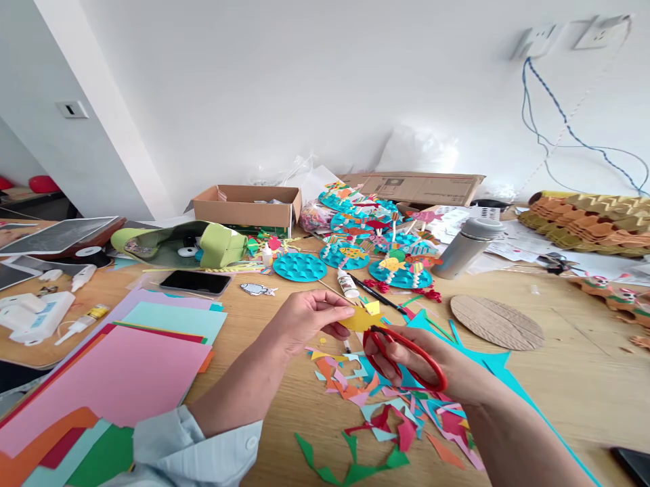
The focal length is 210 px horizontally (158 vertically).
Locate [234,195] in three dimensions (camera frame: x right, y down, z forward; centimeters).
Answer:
(-35.0, -24.7, 76.7)

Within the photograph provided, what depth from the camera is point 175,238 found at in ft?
1.92

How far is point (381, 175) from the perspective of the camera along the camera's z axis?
0.95 m

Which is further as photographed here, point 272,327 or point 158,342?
point 158,342

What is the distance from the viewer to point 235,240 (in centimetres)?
55.8

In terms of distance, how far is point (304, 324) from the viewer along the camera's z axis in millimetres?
232

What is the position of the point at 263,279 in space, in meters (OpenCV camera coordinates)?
(-0.164, 0.126, 0.541)

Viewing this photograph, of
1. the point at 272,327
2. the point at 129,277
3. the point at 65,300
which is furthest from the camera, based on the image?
the point at 129,277

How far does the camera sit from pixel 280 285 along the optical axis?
0.53 m

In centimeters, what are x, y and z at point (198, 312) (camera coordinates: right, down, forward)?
(-27.1, 19.9, 41.1)

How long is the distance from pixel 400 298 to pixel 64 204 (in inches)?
80.73

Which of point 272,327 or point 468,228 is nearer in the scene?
point 272,327

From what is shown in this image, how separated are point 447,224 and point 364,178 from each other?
40.0 cm

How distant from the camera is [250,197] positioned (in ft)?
2.57

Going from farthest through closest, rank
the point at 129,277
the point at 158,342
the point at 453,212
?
the point at 453,212
the point at 129,277
the point at 158,342

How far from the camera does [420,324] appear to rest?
485 millimetres

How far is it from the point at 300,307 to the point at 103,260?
680mm

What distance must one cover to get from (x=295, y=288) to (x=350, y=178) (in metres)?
0.74

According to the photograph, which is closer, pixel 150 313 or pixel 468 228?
pixel 150 313

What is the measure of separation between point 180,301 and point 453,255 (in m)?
0.66

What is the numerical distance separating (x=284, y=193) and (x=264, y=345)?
2.330 feet

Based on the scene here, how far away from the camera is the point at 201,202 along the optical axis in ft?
1.98

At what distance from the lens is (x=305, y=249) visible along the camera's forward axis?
0.69 m
